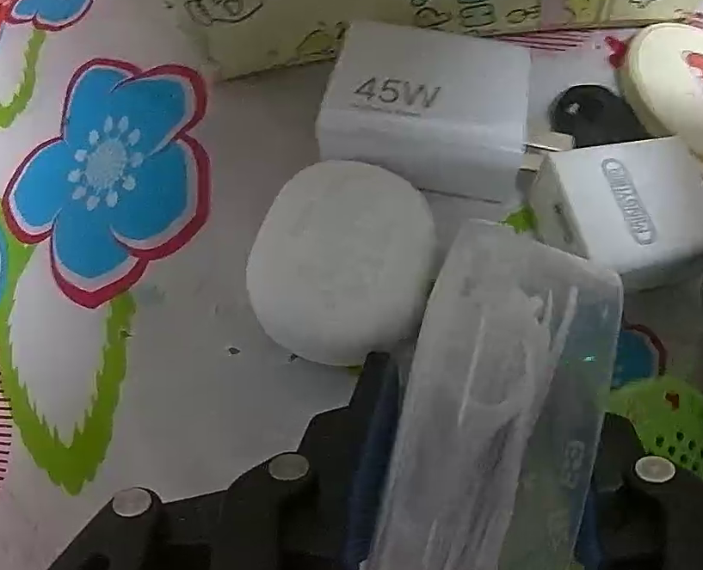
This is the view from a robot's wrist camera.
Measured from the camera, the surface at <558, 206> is 5.0 in away.
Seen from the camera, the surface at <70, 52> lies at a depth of 7.2 in.
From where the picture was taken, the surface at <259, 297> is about 5.2 in away.
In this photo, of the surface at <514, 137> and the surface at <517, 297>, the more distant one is the surface at <514, 137>.
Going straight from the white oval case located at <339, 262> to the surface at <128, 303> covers 2.6 in.
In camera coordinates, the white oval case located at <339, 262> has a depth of 5.1 in.
